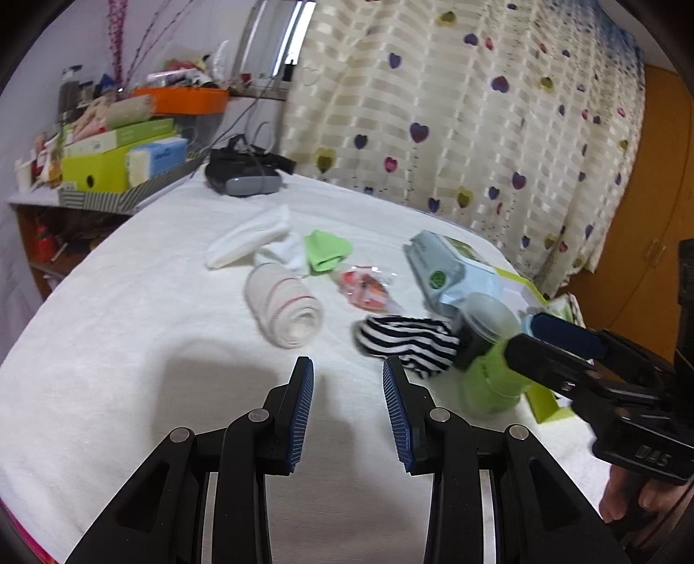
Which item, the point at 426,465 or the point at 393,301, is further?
the point at 393,301

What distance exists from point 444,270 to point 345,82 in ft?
1.946

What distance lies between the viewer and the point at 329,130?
2.039 ft

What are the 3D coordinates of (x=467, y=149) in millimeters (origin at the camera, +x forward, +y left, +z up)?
(684, -377, 452)

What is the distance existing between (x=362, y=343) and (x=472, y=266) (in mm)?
162

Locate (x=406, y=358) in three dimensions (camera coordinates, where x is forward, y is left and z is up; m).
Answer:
(0.219, -0.051, -0.054)

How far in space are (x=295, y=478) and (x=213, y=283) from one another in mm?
195

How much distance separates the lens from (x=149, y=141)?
361 mm

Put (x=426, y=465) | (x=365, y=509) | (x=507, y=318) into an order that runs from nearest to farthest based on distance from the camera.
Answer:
(x=426, y=465) < (x=365, y=509) < (x=507, y=318)

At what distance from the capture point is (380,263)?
36.5cm

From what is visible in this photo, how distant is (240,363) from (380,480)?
0.132 meters

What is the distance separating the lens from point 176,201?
1.167 feet

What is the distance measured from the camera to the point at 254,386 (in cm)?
17.7

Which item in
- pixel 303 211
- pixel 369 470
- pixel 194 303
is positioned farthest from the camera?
pixel 303 211

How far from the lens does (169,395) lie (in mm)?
146

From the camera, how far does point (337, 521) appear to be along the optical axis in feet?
0.385

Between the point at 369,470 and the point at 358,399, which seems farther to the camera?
the point at 358,399

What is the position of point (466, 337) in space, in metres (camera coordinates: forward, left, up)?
(0.237, -0.116, -0.041)

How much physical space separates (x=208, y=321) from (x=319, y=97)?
0.613 m

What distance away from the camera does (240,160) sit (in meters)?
0.395

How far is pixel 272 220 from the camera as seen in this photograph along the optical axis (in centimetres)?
23.7

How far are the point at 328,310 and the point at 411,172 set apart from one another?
0.677 metres

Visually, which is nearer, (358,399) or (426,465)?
(426,465)
